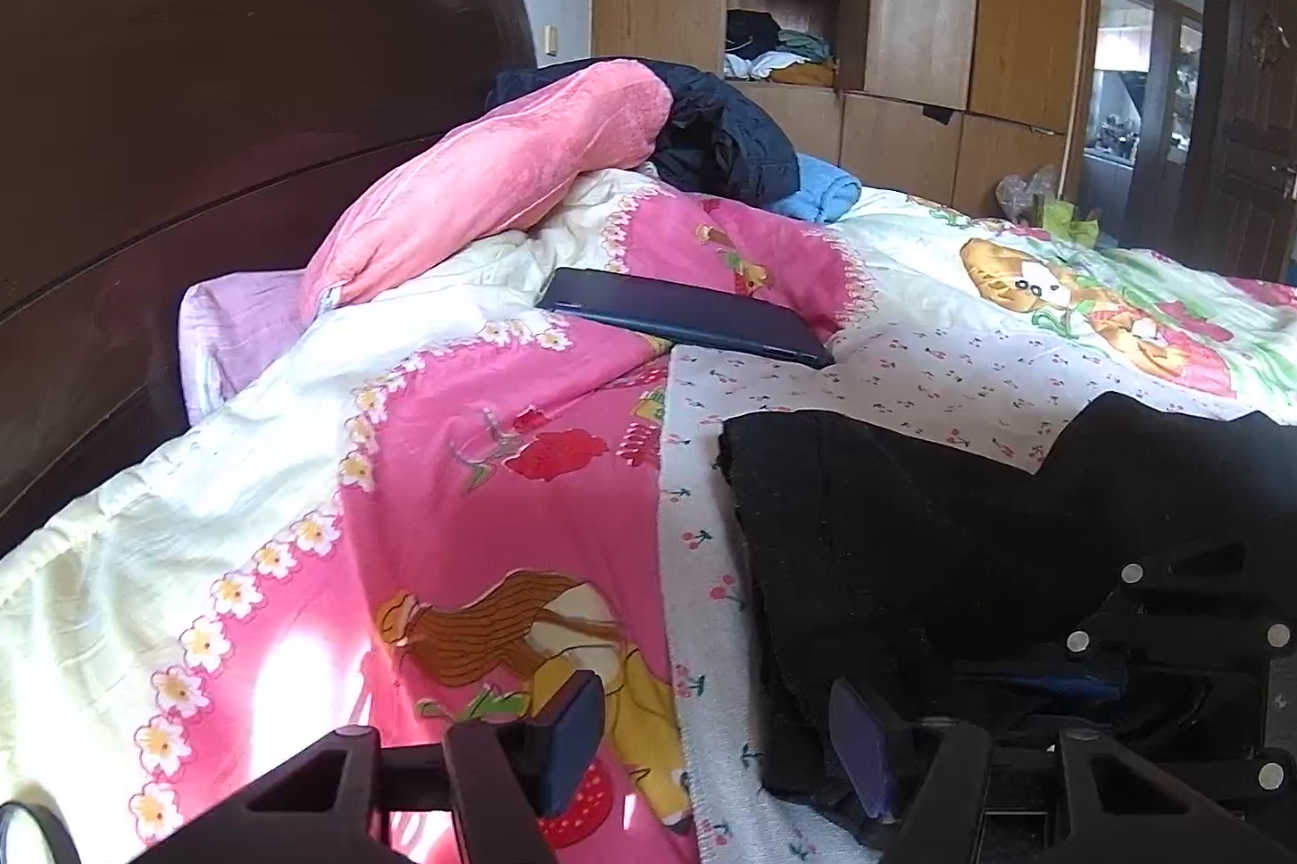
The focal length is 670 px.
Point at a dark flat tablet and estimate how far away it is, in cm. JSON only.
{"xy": [685, 328], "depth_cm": 51.1}
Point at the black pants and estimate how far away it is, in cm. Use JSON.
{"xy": [900, 529], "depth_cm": 25.1}
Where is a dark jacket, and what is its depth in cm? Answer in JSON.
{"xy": [721, 141], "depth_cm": 72.2}
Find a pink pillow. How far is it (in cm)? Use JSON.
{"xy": [498, 181], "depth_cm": 45.5}
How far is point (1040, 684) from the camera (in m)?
0.177
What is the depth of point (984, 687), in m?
0.187
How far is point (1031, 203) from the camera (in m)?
1.805
